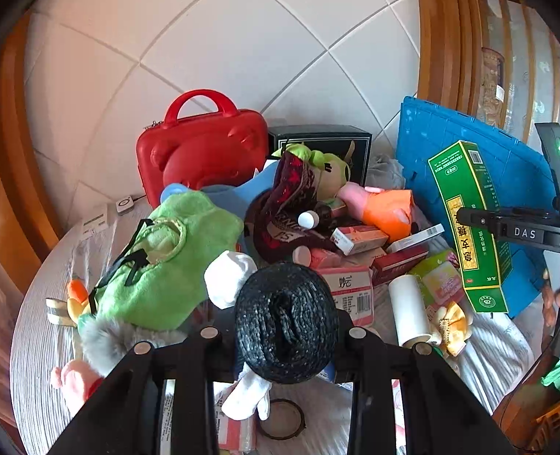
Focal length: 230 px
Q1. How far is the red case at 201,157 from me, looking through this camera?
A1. 40.3 centimetres

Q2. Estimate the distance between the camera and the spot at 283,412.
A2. 19.5 centimetres

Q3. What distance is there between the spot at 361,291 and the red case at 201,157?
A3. 36.2 centimetres

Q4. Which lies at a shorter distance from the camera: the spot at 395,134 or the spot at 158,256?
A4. the spot at 158,256

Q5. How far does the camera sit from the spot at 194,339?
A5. 6.9 centimetres

